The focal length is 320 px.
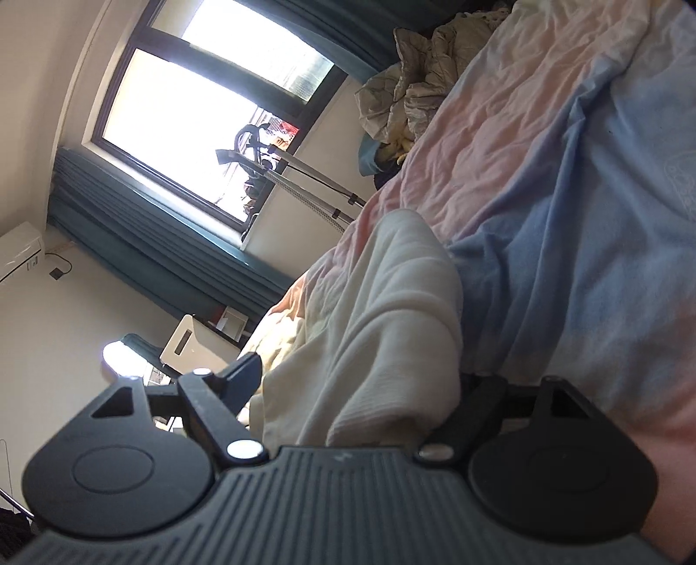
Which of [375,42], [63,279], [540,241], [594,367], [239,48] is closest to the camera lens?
[594,367]

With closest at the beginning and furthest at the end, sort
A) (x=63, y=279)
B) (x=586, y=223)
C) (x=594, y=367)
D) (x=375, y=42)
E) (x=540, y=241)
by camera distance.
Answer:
(x=594, y=367) → (x=586, y=223) → (x=540, y=241) → (x=375, y=42) → (x=63, y=279)

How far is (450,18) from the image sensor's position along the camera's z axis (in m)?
1.12

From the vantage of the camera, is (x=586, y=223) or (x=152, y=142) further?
(x=152, y=142)

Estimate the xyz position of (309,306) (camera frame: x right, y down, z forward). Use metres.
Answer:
(-0.048, 0.039, 0.490)

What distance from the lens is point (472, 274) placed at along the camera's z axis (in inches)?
9.00

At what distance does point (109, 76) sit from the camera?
139.5 cm

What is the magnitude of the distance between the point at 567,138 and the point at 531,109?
111 mm

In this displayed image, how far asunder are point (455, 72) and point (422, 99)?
0.519 ft

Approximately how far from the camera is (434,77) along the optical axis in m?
0.94

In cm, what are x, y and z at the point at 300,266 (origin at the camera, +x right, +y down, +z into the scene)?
(-24.2, -8.3, 193.7)

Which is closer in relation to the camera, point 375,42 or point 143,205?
point 375,42

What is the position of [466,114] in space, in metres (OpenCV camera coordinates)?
(0.177, -0.235, 0.392)

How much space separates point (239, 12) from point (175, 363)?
1.91 meters

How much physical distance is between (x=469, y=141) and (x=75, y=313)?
2205mm

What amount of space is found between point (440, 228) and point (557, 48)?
291 millimetres

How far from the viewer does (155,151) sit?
1.80 m

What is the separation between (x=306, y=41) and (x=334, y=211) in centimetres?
87.8

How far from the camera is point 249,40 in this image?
55.83 inches

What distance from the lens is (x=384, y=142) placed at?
122.7cm

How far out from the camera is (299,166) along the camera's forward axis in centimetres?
128.2

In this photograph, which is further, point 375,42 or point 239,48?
point 239,48

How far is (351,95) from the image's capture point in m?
1.46
